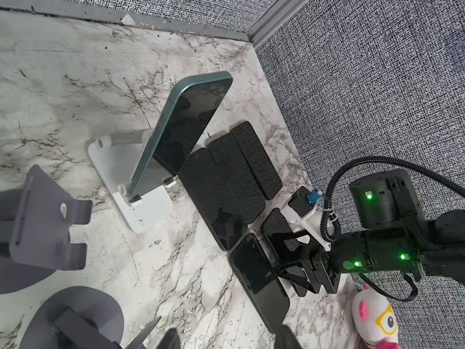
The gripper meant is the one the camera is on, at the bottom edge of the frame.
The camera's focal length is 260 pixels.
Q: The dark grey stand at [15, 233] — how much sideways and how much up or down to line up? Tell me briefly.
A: Correction is 11.9cm left and 0.3cm up.
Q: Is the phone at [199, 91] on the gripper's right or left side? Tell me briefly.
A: Left for the phone at [199, 91].
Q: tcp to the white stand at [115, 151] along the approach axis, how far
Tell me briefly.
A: 22.8cm more.
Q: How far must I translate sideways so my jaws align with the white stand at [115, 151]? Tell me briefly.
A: Probably 12.6cm left.
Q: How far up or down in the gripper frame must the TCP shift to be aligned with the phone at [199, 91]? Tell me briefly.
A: Roughly 6.5cm up.
